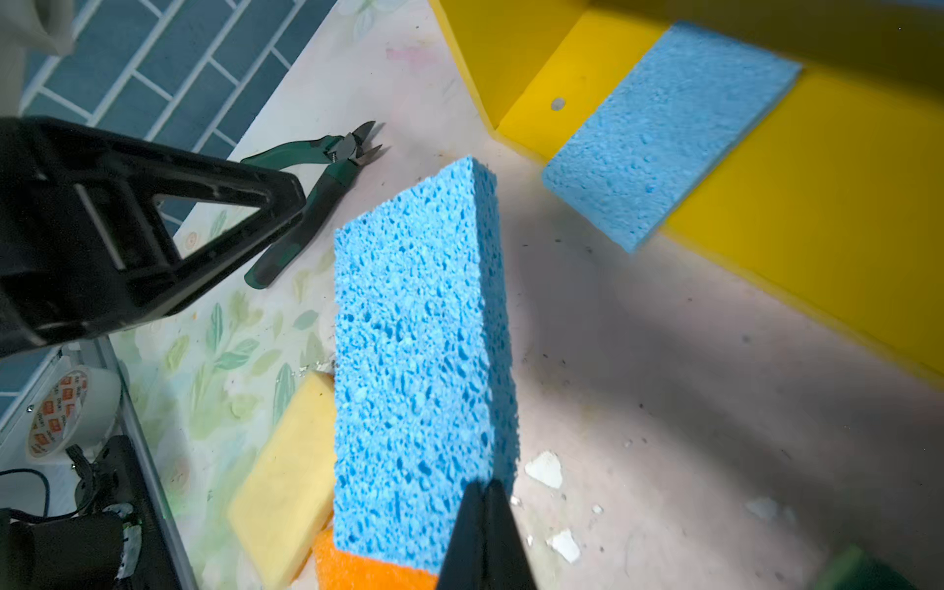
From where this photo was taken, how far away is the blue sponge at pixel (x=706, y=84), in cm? The blue sponge at pixel (x=706, y=84) sits about 18.6 cm away.
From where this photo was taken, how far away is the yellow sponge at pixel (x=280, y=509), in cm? The yellow sponge at pixel (x=280, y=509) sits about 22.3 cm away.
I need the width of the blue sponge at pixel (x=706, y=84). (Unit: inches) Looks like 3.0 in.
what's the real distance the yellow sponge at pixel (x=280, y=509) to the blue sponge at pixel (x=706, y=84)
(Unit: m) Around 0.360 m, point to point.
